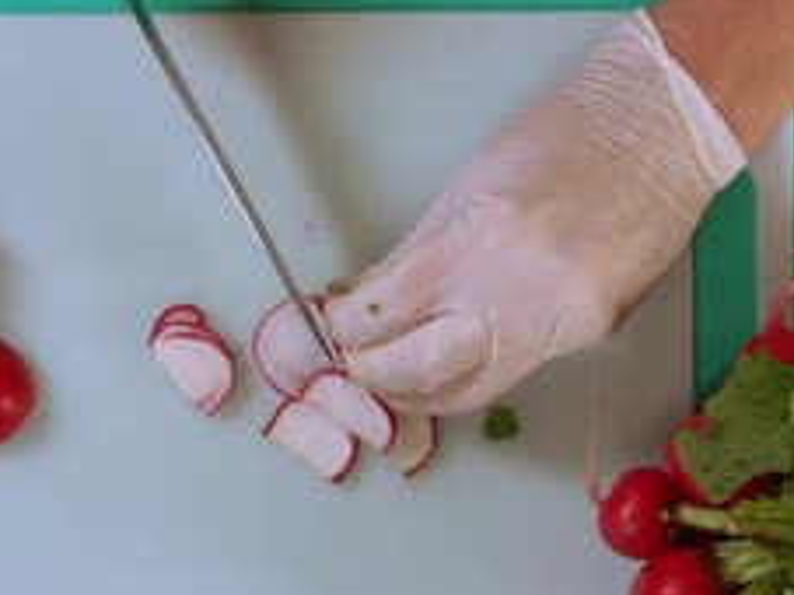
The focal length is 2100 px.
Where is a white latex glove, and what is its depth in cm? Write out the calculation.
Position in the image: (540, 232)
Edge pixels: (369, 386), (701, 89)
Size in pixels = sqrt((701 - 369)**2 + (386 - 89)**2) = 445 px
Actual size ~ 15.9 cm
Distance = focal length * actual size / size in pixels = 2100 * 15.9 / 445 = 75.0 cm
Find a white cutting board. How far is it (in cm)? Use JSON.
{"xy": [113, 432], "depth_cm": 79.9}
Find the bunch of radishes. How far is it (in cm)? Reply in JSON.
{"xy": [697, 593], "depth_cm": 74.4}
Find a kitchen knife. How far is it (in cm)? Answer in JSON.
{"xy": [218, 152], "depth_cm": 77.2}
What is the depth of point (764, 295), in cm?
80.1
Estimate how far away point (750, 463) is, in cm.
73.5
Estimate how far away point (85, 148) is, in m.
0.795
